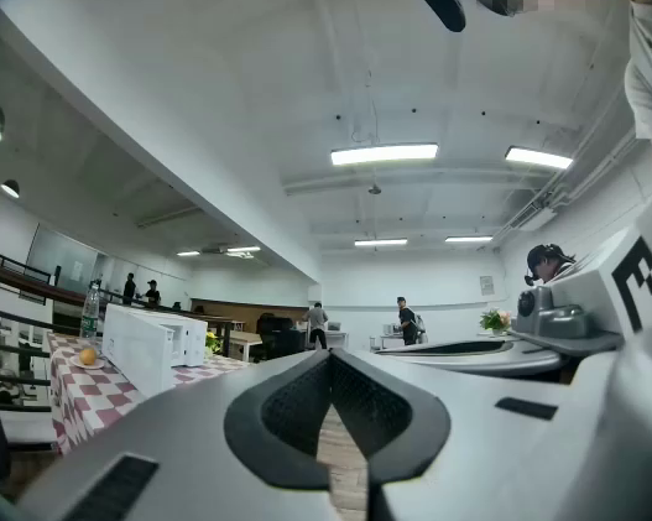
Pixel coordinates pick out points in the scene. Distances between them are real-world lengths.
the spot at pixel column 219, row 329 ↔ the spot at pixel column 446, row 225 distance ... 5.12 m
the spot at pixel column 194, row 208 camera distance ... 3.72 m
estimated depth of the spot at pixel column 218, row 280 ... 5.79 m
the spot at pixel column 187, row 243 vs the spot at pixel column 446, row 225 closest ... the spot at pixel column 446, row 225
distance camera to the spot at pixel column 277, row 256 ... 3.38 m
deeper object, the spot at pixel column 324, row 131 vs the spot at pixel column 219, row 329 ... the spot at pixel column 324, row 131
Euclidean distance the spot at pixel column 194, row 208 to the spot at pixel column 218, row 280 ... 2.86 m
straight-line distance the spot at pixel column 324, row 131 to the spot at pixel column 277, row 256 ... 2.24 m
